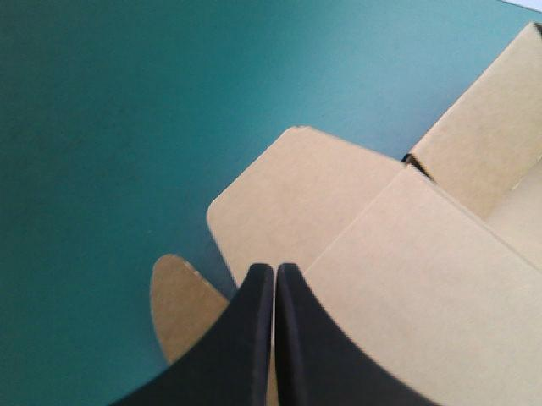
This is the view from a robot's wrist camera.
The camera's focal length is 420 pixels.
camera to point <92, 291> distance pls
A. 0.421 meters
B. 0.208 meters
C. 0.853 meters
A.
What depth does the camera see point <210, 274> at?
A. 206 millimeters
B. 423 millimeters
B.
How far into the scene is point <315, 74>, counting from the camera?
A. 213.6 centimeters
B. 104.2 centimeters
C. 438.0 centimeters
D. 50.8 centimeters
D.
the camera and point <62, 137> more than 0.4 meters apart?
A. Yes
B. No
A.
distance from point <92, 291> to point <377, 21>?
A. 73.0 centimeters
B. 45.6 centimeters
B.
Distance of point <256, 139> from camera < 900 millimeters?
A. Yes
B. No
A.
